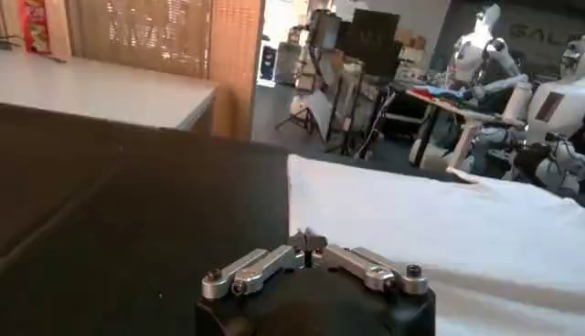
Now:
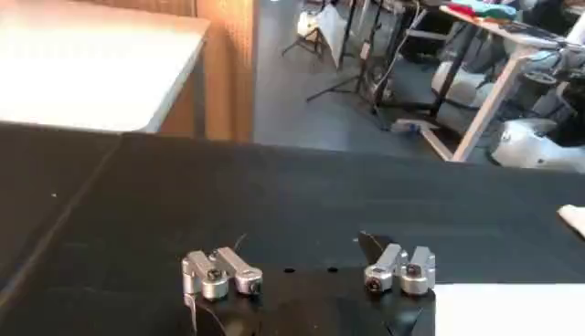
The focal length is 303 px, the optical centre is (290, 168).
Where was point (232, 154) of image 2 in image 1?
[234, 144]
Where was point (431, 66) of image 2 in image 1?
[408, 144]
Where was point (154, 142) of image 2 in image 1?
[182, 133]
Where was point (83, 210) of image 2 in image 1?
[139, 155]
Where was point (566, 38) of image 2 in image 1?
[501, 115]
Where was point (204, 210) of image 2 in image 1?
[215, 164]
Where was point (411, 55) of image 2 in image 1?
[390, 134]
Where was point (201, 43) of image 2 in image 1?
[212, 94]
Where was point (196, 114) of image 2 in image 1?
hidden
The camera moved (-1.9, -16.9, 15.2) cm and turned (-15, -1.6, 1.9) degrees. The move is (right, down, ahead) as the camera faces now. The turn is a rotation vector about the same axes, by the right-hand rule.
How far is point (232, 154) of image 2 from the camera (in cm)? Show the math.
Match in image 1: (234, 144)
Lens distortion: small
Corrected for the turn = (234, 144) rotated by (15, 1.6, -1.9) degrees = (238, 63)
Disparity in y = 63 − 154 = -91 px
Pixels from centre = 63 − 168 = -105 px
Depth = (focal length × move down − pixels from centre × move ahead) ÷ disparity = (303 × (-16.9) − (-105) × 15.2) ÷ (-91) = (-5120.7 − (-1596)) ÷ (-91) = -3524.7 ÷ (-91) = 38.7 cm
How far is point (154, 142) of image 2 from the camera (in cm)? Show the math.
Match in image 1: (182, 133)
Lens distortion: small
Corrected for the turn = (182, 133) rotated by (15, 1.6, -1.9) degrees = (182, 53)
Disparity in y = 53 − 142 = -89 px
Pixels from centre = 53 − 168 = -115 px
Depth = (focal length × move down − pixels from centre × move ahead) ÷ disparity = (303 × (-16.9) − (-115) × 15.2) ÷ (-89) = (-5120.7 − (-1748)) ÷ (-89) = -3372.7 ÷ (-89) = 37.9 cm
